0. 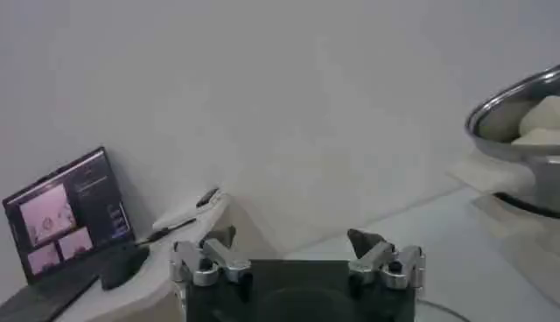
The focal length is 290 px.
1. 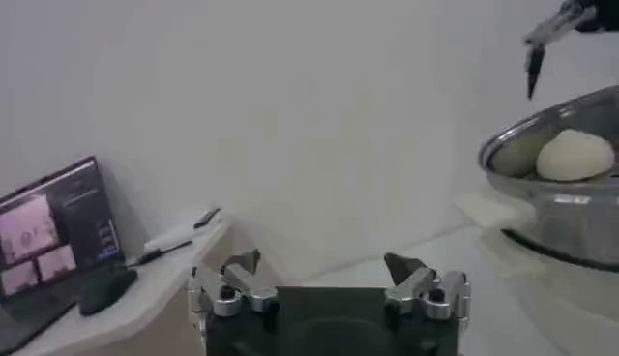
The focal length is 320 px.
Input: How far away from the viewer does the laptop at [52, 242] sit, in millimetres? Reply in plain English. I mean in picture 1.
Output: The distance between the camera and the laptop at [52, 242] comes out to 791 millimeters.
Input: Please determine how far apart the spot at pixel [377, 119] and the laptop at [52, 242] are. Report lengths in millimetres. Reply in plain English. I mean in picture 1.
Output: The distance from the spot at pixel [377, 119] to the laptop at [52, 242] is 840 millimeters.
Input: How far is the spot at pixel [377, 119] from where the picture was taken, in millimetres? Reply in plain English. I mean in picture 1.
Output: The spot at pixel [377, 119] sits 637 millimeters from the camera.
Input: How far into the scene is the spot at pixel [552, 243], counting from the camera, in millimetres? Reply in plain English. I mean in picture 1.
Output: The spot at pixel [552, 243] is at a depth of 282 millimeters.
